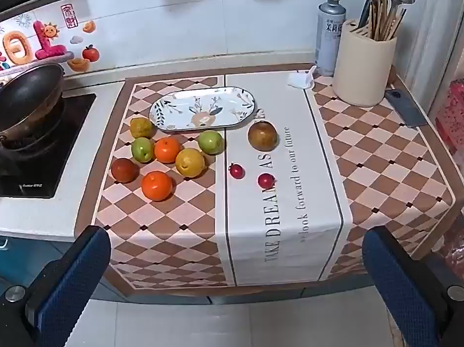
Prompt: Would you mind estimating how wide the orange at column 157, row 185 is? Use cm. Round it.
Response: I'd put it at 7 cm.

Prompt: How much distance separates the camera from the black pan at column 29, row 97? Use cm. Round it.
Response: The black pan at column 29, row 97 sits about 81 cm away.

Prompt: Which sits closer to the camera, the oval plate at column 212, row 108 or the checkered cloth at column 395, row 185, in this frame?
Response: I'd say the checkered cloth.

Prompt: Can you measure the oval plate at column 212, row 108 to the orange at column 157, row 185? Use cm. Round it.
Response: Approximately 29 cm.

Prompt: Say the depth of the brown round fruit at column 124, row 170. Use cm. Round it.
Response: It's 65 cm away.

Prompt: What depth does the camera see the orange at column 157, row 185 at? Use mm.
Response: 613 mm from the camera.

